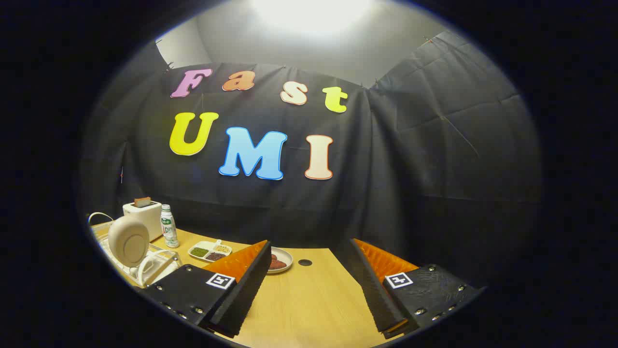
the tray at (210, 251) distance to camera ... 17.3 inches.
Euclidean distance the tray at (210, 251) to the small dish at (284, 258) ... 11.3 inches.
the small dish at (284, 258) camera distance ... 19.9 inches.
further back: pixel (213, 117) or pixel (427, 132) ... Pixel (213, 117).
pixel (330, 92) camera range ... 41.8 inches.
larger camera distance pixel (330, 108) or pixel (410, 204) ... Pixel (330, 108).
depth to pixel (355, 118) ... 41.7 inches.
